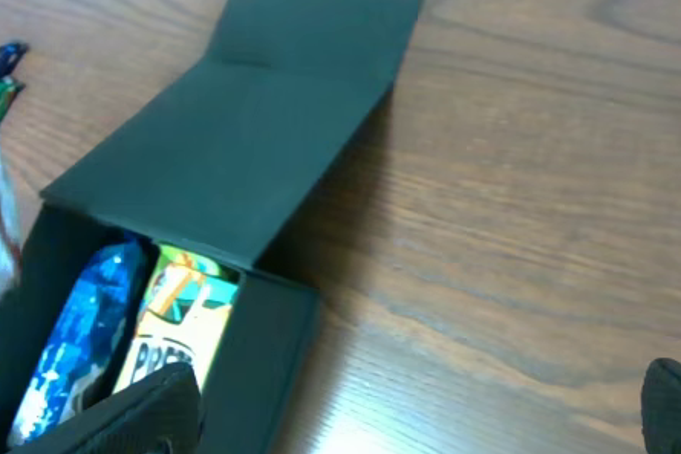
**How far apart sideways are the gripper tips and the lid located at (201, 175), and in what direction?**
I'd say 14.5 cm to the left.

**Along the approach vector, what's the offset from the TCP to the lid?**
Around 24.4 cm forward.

